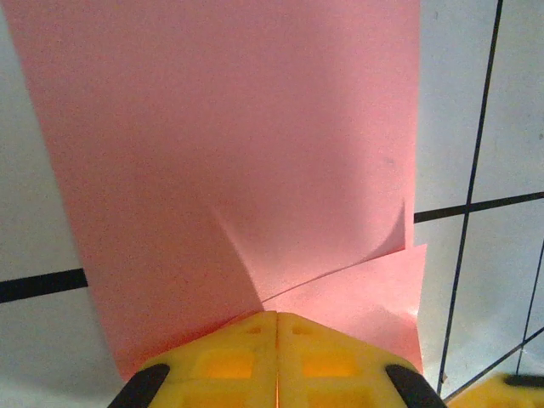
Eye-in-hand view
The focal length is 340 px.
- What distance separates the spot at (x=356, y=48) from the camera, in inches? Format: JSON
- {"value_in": 3.6}
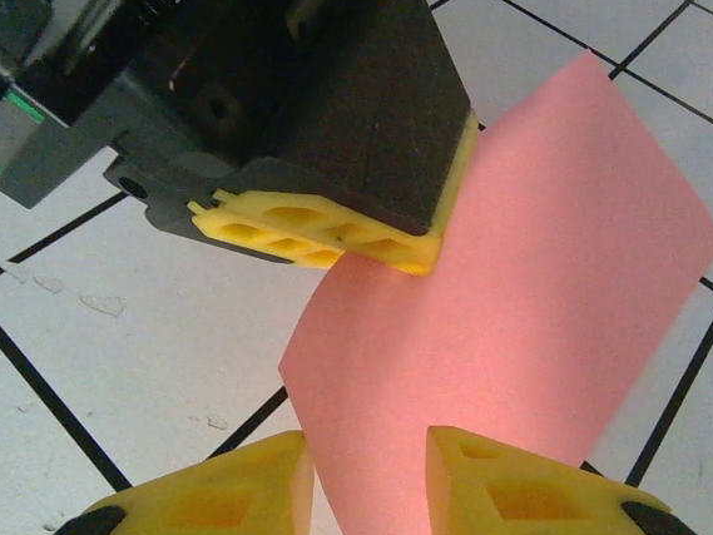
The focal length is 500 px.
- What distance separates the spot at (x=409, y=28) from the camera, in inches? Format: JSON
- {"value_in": 3.7}
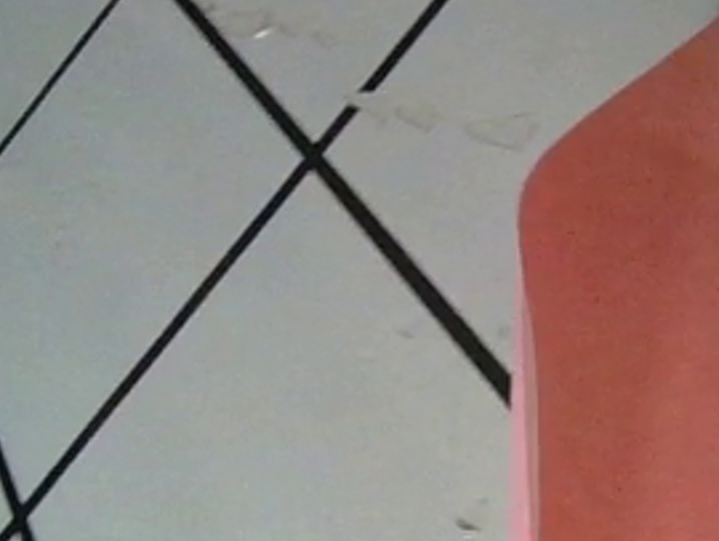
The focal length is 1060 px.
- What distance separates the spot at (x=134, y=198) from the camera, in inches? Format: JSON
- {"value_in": 9.8}
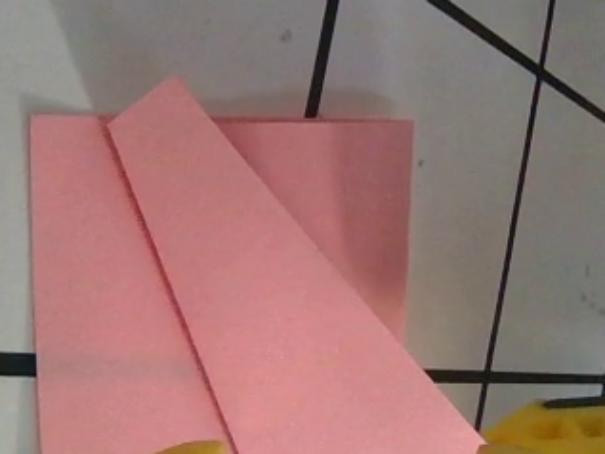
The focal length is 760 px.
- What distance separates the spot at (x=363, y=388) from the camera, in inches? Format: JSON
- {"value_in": 5.8}
